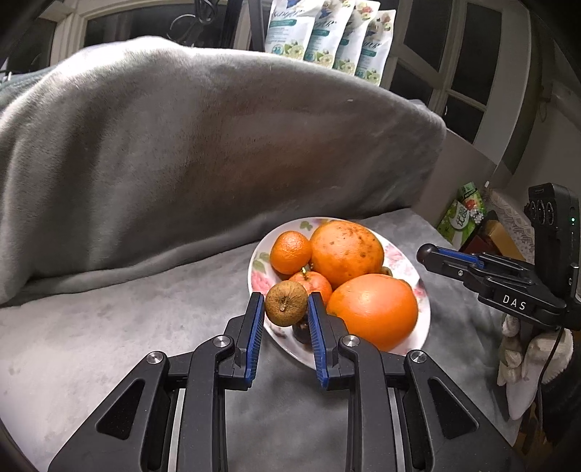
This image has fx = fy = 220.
Input: Would you say the spot at pixel (204,122) sits under 30 centimetres away from the camera?
Output: yes
Input: Would you say the spot at pixel (147,73) sits under 6 centimetres away from the camera?
Output: no
Input: Would you say the spot at pixel (205,329) sits under 30 centimetres away from the camera?
Output: yes
Input: Would you say the spot at pixel (354,214) sits under 50 centimetres away from the camera?
Output: yes
Input: Would you say the spot at pixel (422,162) sits under 14 centimetres away from the camera?
Output: no
